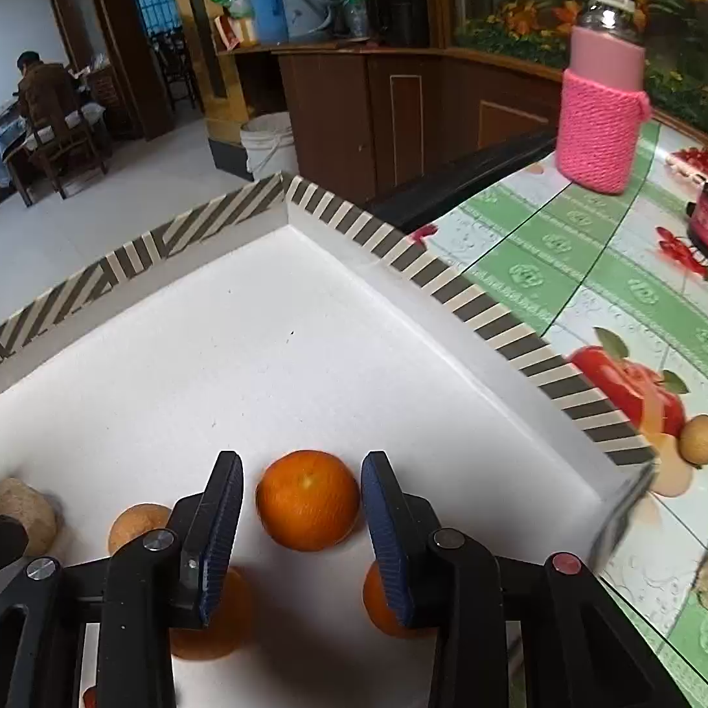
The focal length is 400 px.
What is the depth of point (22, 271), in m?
1.88
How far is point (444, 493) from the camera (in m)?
0.13
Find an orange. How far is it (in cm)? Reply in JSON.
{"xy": [308, 495], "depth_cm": 11.0}
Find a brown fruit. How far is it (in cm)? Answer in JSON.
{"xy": [228, 629], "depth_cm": 9.2}
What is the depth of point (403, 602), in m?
0.07
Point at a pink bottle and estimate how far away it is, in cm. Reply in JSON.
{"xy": [607, 155], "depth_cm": 22.0}
